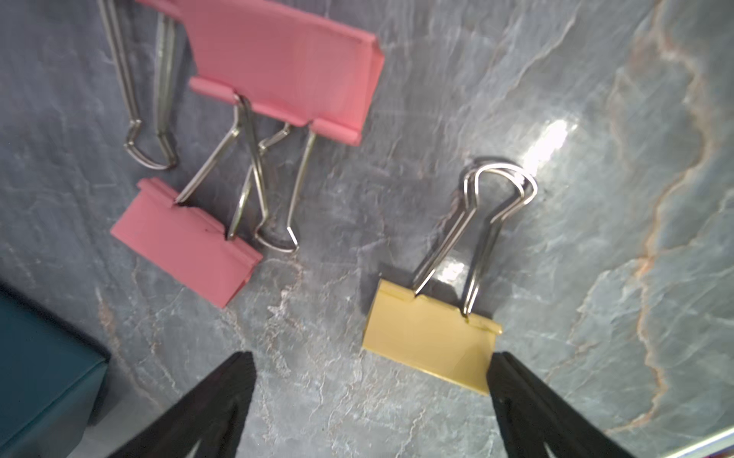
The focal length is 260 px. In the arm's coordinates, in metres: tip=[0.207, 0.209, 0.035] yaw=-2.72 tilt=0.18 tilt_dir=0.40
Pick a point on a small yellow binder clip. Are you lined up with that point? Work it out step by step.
Small yellow binder clip: at (429, 334)
Spot straight below the gripper: (373, 354)
Error right in the image ≈ 0.021 m
Error up in the image ≈ 0.008 m
Image right, in the arm's axes = (cos(yaw), sin(yaw)) = (cos(-2.72), sin(-2.72)) = (-0.912, -0.409)
Image up, in the arm's axes = (-sin(yaw), cos(yaw)) = (0.409, -0.912)
Move = error right × image right + error up × image up = 0.021 × (-0.912, -0.409) + 0.008 × (0.409, -0.912) = (-0.016, -0.016) m
New position = tip + move = (0.207, 0.209) + (-0.016, -0.016) = (0.191, 0.193) m
Distance to move = √((-0.016)² + (-0.016)²) = 0.023 m
Lined up (within 0.02 m)? 0.023 ≥ 0.02, so no
